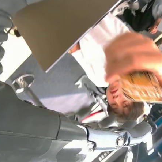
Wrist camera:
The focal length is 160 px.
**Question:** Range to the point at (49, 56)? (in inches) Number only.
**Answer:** 13

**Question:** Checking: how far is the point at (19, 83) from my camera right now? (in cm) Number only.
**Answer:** 219

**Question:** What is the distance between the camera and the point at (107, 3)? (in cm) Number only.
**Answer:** 29

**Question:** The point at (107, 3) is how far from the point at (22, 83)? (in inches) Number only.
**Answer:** 81

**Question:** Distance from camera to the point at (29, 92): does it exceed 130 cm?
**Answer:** Yes

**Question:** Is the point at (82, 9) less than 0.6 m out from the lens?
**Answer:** Yes

